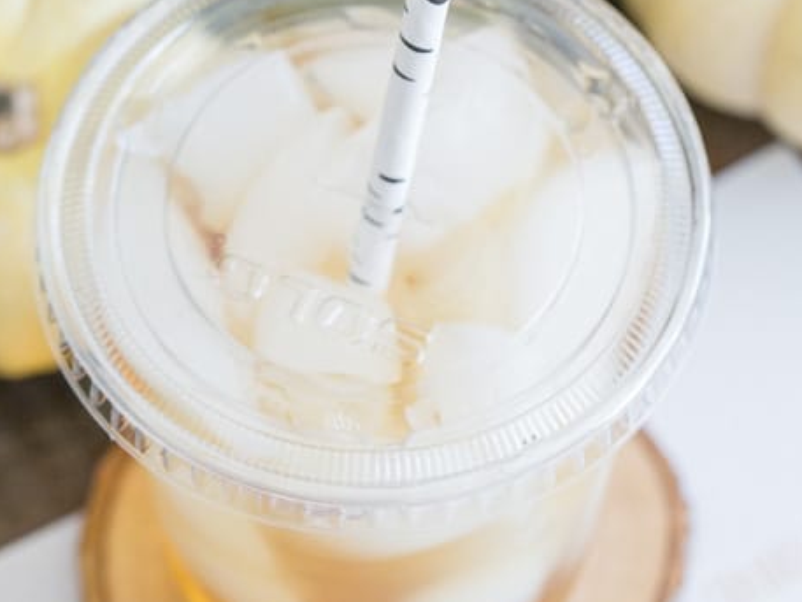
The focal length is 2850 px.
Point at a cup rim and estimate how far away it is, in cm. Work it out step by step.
Pixel: (358, 467)
Edge pixels: (37, 257), (706, 272)
Size in the image = √((706 − 37)² + (272 − 257)²) = 669 px
Actual size ≈ 9.9 cm
Distance from the camera = focal length × actual size ÷ size in the image = 2850 × 9.9 ÷ 669 = 42.2 cm
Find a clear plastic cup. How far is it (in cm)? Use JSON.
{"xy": [327, 383], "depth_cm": 41.9}
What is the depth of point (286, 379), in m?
0.420
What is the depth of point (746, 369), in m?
0.509
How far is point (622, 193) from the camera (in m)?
0.437
